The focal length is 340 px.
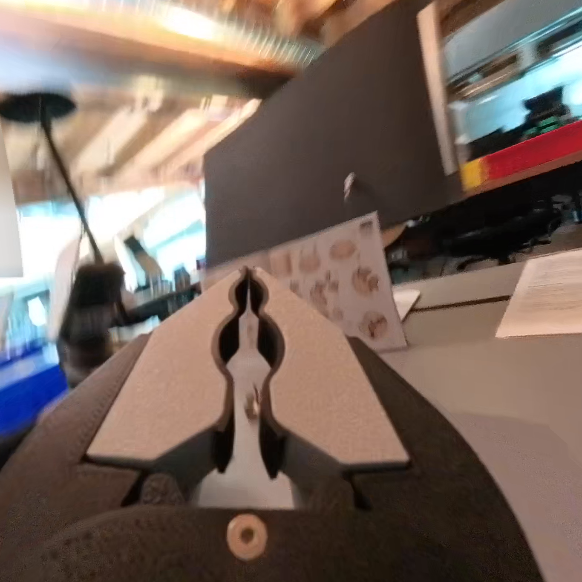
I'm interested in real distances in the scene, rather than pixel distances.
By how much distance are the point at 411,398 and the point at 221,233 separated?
62.0cm

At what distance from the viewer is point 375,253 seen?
0.446m

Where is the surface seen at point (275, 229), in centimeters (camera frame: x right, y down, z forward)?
(-3.1, -10.1, 57.3)

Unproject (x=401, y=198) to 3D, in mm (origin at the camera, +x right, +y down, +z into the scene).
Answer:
(132, -114, 448)

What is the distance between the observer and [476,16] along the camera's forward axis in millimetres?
5142

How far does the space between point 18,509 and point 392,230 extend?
45.8 centimetres

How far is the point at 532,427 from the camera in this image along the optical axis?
0.825ft

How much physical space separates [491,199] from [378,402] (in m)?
2.143

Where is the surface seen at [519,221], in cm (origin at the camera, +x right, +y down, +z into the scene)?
(116.0, -35.4, 194.9)

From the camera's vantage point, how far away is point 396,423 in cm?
7.3

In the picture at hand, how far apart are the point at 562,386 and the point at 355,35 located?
49.1 cm

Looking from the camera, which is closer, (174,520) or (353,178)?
(174,520)

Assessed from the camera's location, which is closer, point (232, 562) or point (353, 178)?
point (232, 562)

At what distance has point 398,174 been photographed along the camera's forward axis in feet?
1.482

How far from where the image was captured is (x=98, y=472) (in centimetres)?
5.7

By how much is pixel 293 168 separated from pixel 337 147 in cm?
8.0

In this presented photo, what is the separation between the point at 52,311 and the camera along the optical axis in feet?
4.542

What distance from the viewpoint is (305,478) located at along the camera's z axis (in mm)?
72

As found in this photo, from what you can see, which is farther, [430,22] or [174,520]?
[430,22]

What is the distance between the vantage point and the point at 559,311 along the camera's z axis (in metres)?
0.402

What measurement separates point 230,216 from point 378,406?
611mm
